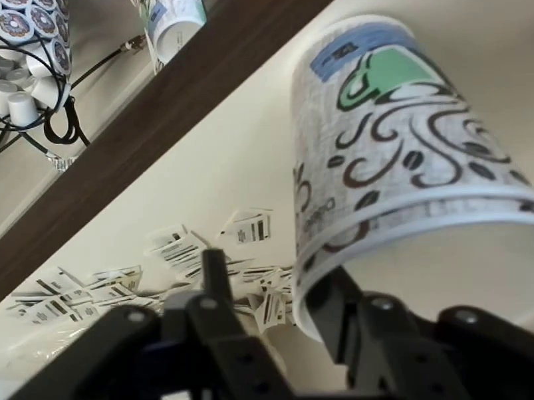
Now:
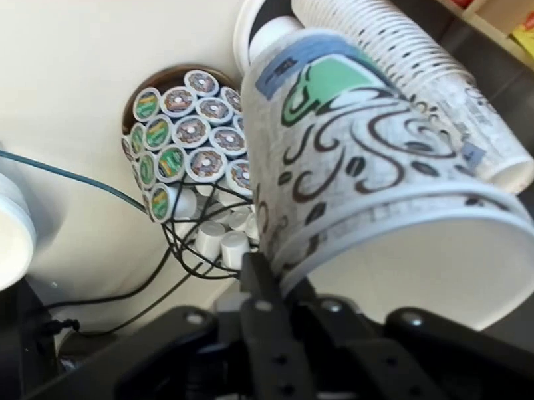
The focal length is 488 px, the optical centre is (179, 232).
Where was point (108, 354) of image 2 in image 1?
on the gripper
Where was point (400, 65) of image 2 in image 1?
out of view
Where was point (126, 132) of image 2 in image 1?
out of view
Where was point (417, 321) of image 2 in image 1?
on the gripper
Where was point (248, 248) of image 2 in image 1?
[35, 110]
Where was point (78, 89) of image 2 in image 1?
out of view
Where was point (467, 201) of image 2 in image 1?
moved
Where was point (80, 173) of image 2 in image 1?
out of view
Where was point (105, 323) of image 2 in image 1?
out of view
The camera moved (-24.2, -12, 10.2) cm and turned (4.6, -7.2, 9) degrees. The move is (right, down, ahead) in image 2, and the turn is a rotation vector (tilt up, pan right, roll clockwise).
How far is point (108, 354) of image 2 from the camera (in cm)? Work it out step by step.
Match in image 1: it moves with the camera, so can't triangulate
Estimated depth ≈ 10.5 cm
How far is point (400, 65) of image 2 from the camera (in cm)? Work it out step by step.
Match in image 1: out of view, so can't triangulate
Estimated depth ≈ 48.3 cm
